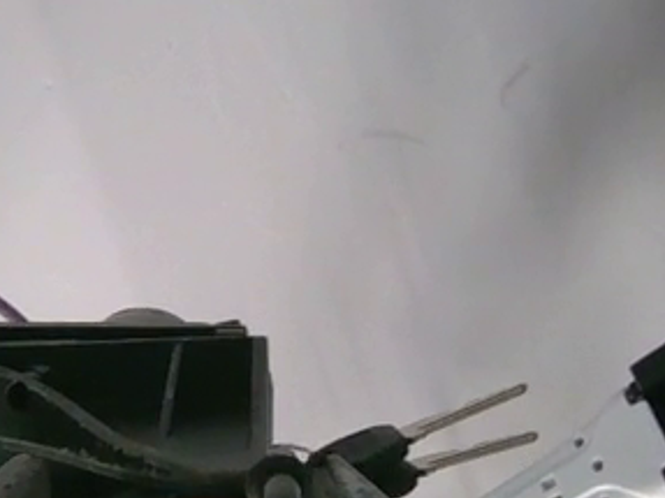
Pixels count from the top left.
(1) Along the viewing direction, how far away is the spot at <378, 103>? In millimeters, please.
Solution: 780 mm
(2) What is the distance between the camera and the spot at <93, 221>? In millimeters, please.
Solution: 774 mm
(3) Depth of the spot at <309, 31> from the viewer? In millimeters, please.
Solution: 768 mm
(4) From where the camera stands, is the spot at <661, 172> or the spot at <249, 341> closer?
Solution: the spot at <249, 341>
